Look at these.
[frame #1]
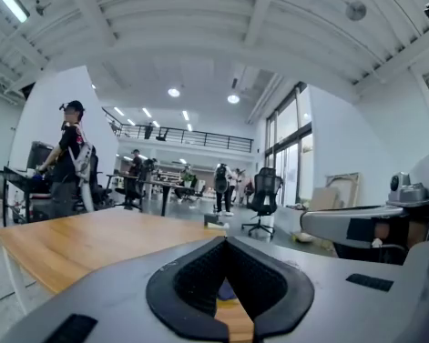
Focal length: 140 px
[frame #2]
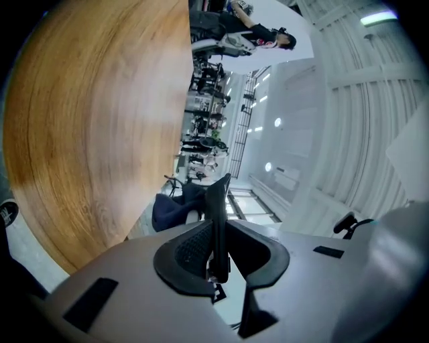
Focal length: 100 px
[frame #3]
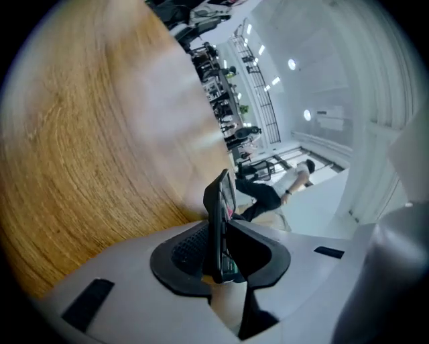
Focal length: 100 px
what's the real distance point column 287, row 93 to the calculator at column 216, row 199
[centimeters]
674 cm.
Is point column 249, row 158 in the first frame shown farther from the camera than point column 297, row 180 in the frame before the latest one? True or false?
True.
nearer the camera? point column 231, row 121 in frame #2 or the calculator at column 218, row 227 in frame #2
The calculator at column 218, row 227 in frame #2.
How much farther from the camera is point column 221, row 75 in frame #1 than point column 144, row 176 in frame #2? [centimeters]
418 cm.
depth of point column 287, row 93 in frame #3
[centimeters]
395 cm.
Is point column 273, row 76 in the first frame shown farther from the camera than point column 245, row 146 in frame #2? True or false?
False.
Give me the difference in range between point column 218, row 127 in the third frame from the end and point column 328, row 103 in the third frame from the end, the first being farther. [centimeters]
426 cm.
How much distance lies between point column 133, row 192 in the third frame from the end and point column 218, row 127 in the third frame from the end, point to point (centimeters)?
503 cm.
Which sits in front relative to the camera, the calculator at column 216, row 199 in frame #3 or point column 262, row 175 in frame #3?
The calculator at column 216, row 199 in frame #3.
